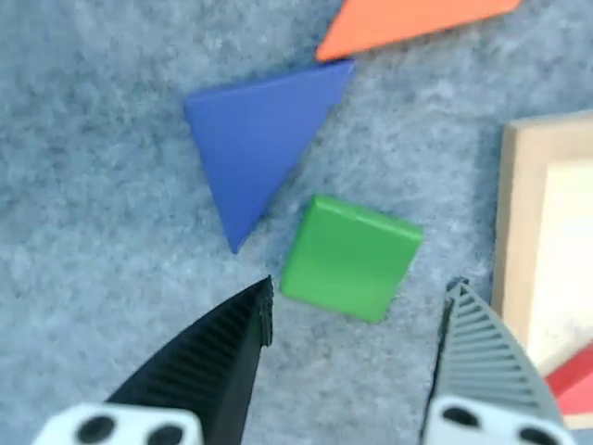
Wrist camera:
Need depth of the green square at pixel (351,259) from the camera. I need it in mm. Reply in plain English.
The distance between the lens and the green square at pixel (351,259) is 128 mm.

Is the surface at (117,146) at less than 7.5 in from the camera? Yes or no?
yes

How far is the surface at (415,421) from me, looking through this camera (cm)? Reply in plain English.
The camera sees the surface at (415,421) at a depth of 17.0 cm.

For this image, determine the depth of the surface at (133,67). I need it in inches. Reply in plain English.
The camera is separated from the surface at (133,67) by 4.5 in.

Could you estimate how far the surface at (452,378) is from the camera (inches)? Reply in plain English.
Seen from the camera, the surface at (452,378) lies at a depth of 3.2 in.

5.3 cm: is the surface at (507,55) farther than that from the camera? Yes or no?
yes

